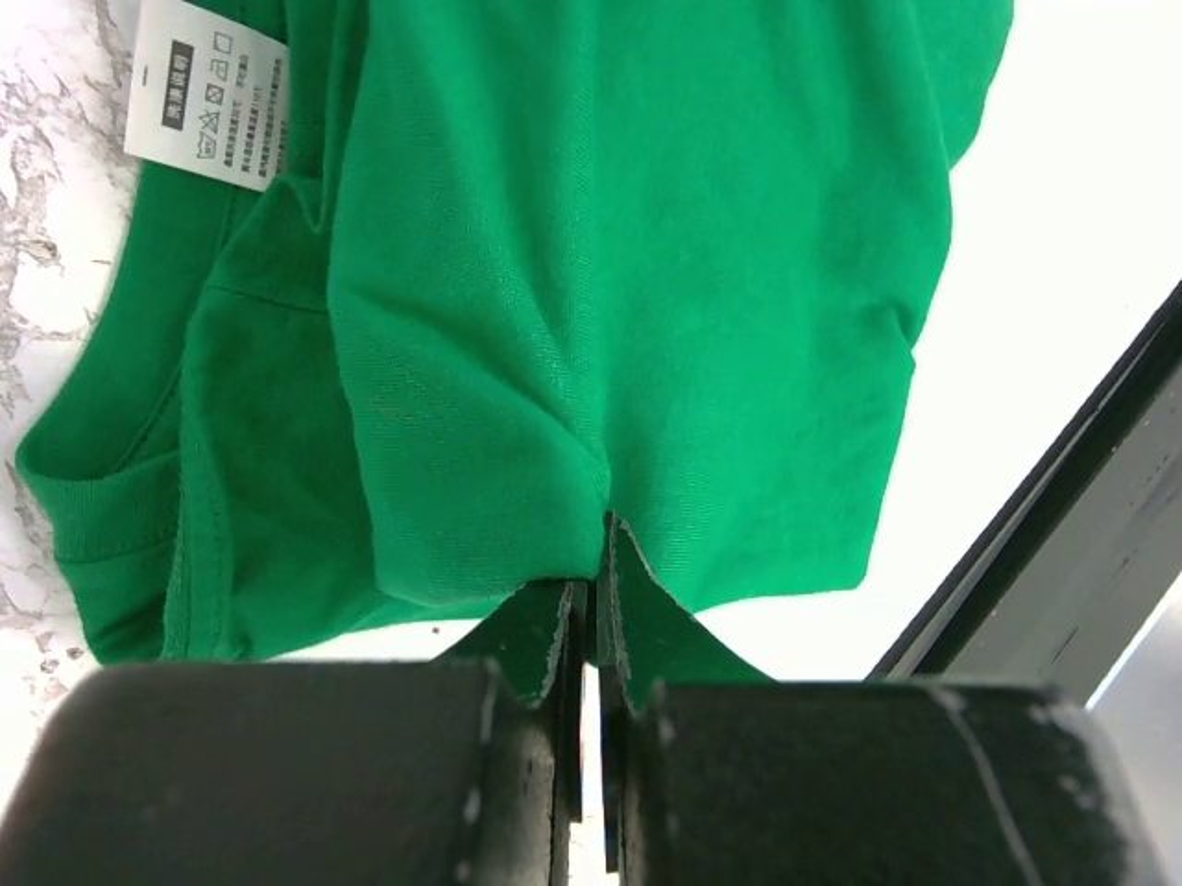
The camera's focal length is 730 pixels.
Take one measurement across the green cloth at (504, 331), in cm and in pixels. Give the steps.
Real size ≈ 21.9 cm
Opposite edges: (96, 331), (918, 331)
Size in the image = 918 - 96 = 822 px
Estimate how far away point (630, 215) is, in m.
0.163
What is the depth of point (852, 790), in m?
0.030
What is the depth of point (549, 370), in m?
0.130
